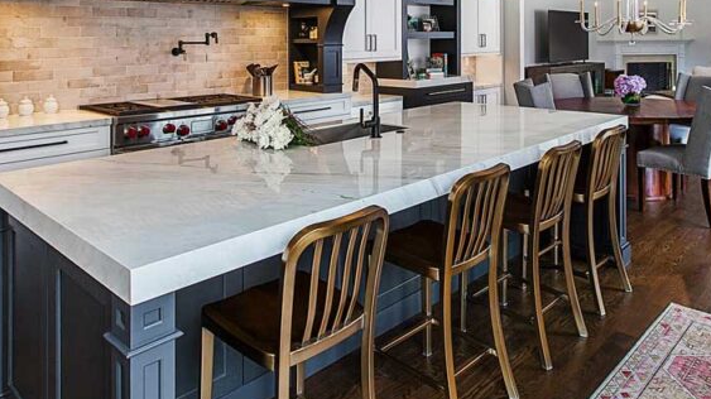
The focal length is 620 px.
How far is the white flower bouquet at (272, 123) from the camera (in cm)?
268.9
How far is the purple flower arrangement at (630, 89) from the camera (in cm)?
555.5
